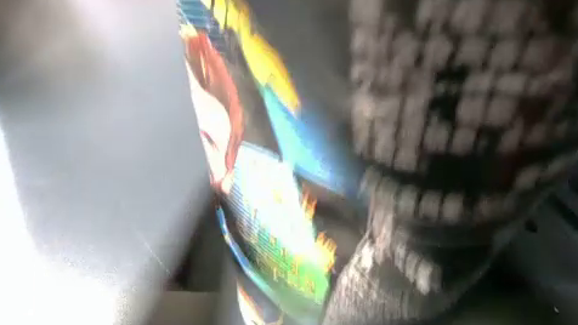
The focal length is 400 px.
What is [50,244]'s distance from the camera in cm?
18.3

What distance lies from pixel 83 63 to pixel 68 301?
0.14m

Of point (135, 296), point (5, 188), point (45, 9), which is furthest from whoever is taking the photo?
point (45, 9)

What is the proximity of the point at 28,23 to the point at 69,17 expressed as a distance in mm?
27

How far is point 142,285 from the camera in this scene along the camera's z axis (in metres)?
0.17

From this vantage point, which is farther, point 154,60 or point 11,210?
point 154,60

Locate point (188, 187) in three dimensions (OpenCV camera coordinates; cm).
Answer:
(-4.7, 1.2, 19.0)

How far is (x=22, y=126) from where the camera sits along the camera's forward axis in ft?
0.72

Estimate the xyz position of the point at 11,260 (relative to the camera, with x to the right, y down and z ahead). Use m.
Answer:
(-0.125, 0.044, 0.181)

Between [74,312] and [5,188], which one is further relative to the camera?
[5,188]

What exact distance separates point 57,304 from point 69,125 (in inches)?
3.78

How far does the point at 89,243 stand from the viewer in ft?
0.59

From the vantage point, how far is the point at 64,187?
19.7 cm

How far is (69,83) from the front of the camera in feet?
0.77

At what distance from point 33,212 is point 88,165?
3.3 centimetres

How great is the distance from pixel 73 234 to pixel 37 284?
0.082 feet

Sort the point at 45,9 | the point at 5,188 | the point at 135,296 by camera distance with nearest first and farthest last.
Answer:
1. the point at 135,296
2. the point at 5,188
3. the point at 45,9

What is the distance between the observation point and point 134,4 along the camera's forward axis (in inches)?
10.41

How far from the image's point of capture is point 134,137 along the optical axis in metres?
0.21

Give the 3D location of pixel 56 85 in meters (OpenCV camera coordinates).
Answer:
(-0.133, -0.044, 0.234)

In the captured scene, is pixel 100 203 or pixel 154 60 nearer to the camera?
pixel 100 203

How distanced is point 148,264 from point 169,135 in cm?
6.8

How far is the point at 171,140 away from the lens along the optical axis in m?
0.20
